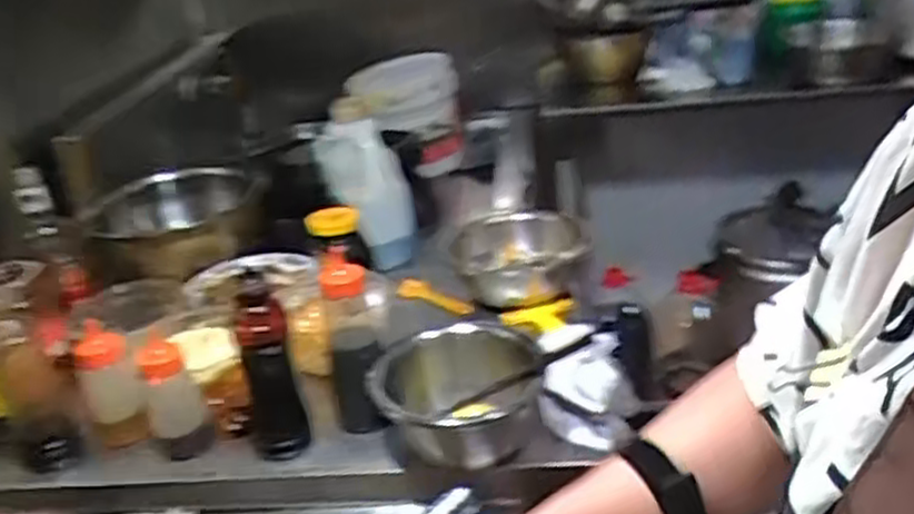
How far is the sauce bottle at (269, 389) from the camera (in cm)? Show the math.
Endpoints: (250, 306), (287, 459)
True size ≈ 16.9 cm
Size in pixels = √((287 − 250)² + (459 − 306)²) = 157 px
Focal length ≈ 860 px
Distance = focal length × true size ÷ size in pixels = 860 × 16.9 ÷ 157 = 92.6 cm
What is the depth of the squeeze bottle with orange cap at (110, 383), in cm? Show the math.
Endpoints: (87, 320), (129, 445)
True size ≈ 14.7 cm
Size in pixels = √((129 − 87)² + (445 − 320)²) = 132 px
Distance = focal length × true size ÷ size in pixels = 860 × 14.7 ÷ 132 = 95.8 cm
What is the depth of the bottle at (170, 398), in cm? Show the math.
Endpoints: (154, 338), (191, 458)
True size ≈ 13.7 cm
Size in pixels = √((191 − 154)² + (458 − 338)²) = 126 px
Distance = focal length × true size ÷ size in pixels = 860 × 13.7 ÷ 126 = 93.5 cm
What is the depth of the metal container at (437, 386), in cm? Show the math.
Endpoints: (365, 384), (540, 384)
True size ≈ 19.4 cm
Size in pixels = 540 − 365 = 175 px
Distance = focal length × true size ÷ size in pixels = 860 × 19.4 ÷ 175 = 95.3 cm
